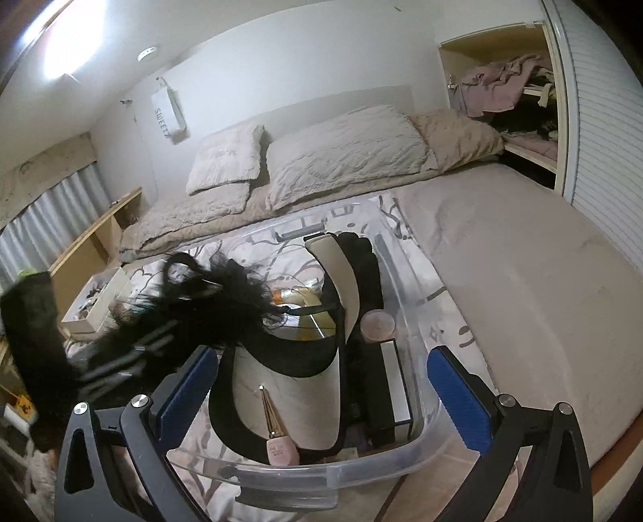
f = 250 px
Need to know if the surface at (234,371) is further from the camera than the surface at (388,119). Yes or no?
no
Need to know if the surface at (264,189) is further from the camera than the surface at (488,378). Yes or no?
yes
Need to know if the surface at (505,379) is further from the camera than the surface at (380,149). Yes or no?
no
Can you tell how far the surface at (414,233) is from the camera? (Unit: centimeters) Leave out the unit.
61.1
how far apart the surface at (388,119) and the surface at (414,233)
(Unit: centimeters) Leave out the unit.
63.7
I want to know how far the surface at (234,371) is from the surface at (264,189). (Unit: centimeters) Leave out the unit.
92.3
